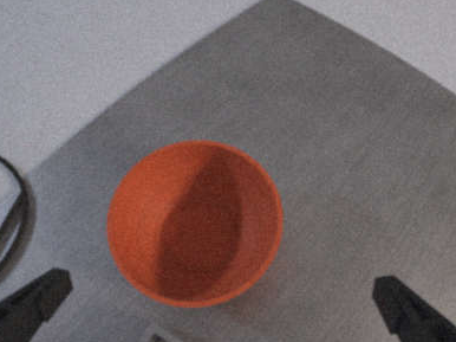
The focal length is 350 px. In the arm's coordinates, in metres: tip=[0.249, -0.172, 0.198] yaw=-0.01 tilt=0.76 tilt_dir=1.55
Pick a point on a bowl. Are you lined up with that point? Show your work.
Bowl: pixel (195, 224)
Spot straight below the gripper: (235, 322)
Gap right in the picture ≈ -0.028 m
Gap up in the picture ≈ 0.064 m
Picture right, in the arm's axes = (cos(yaw), sin(yaw)) = (cos(-0.01), sin(-0.01)) = (1.000, -0.010)
Picture up, in the arm's axes = (-sin(yaw), cos(yaw)) = (0.010, 1.000)
Move = gap right × picture right + gap up × picture up = -0.028 × (1.000, -0.010) + 0.064 × (0.010, 1.000) = (-0.027, 0.064) m
Goal = tip + move = (0.249, -0.172) + (-0.027, 0.064) = (0.222, -0.108) m
Length of the move = √((-0.027)² + 0.064²) = 0.069 m
Lined up (within 0.02 m)? 0.069 ≥ 0.02, so no
